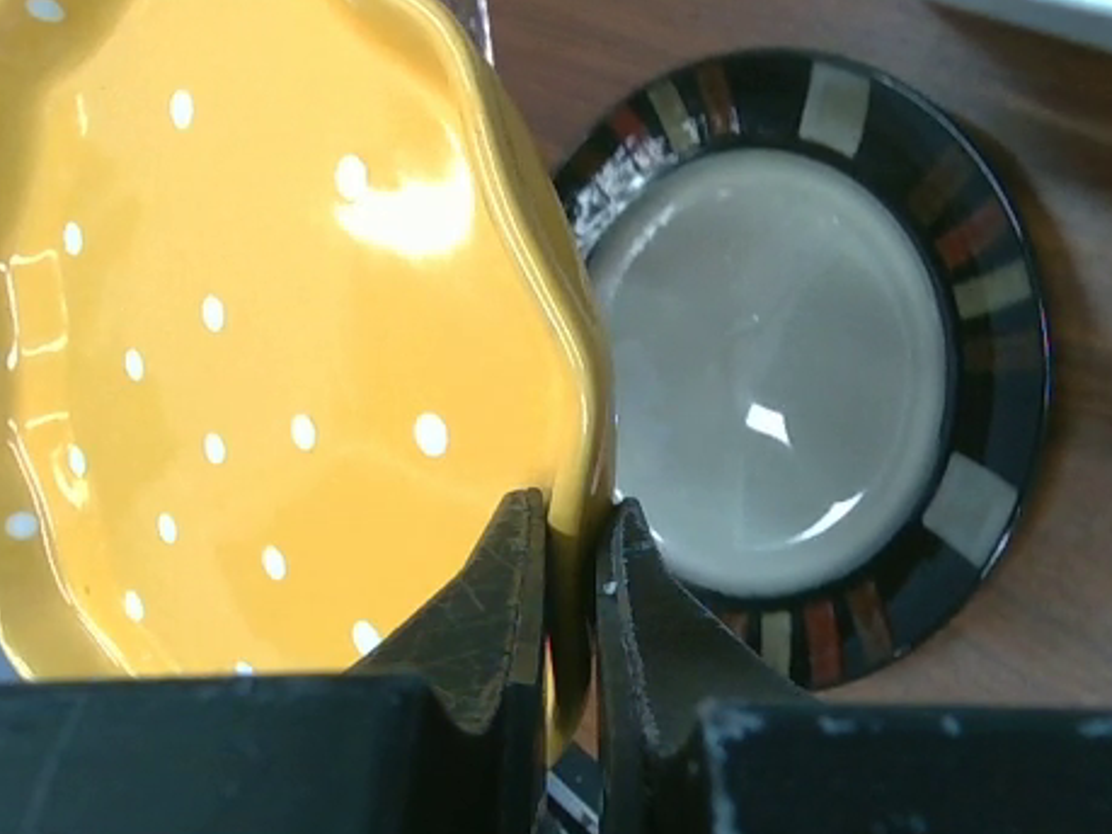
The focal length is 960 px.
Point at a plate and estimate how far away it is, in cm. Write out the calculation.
Location: (812, 270)
Edge pixels: (760, 51), (885, 662)
Size in pixels = √((885 - 760)² + (662 - 51)²) = 624 px
True size ≈ 20.7 cm
Distance from the camera = focal length · true size / size in pixels = 960 · 20.7 / 624 = 31.8 cm
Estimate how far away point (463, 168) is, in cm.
14.8
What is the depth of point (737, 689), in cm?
3.4
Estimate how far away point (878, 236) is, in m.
0.315
